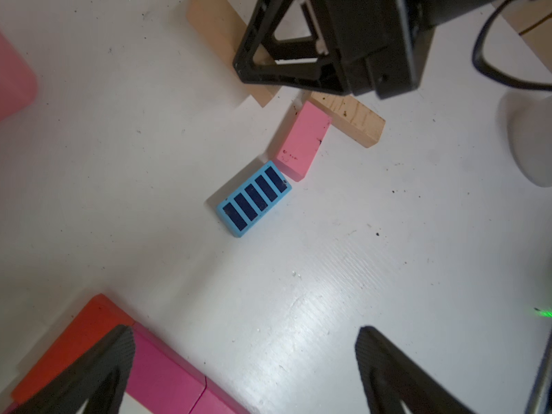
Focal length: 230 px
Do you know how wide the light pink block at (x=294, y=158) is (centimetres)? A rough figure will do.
3 cm
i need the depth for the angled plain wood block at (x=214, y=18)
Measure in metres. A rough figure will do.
0.16 m
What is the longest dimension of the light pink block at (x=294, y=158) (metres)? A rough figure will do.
0.06 m
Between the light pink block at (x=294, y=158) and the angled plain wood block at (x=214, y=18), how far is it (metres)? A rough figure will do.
0.11 m
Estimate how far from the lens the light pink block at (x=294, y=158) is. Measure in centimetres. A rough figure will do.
18 cm
